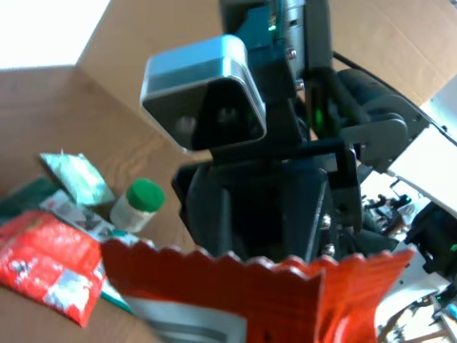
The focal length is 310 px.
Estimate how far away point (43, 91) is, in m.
0.701
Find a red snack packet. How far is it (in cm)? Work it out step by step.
Location: (35, 255)
Edges: (21, 292), (55, 217)
Size in pixels = √((55 - 21)² + (292 - 217)²) = 82 px
Real size ≈ 10.0 cm
Distance = focal length × real size / size in pixels = 310 × 10.0 / 82 = 37.8 cm
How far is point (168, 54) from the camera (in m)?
0.112
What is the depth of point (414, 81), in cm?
85.7
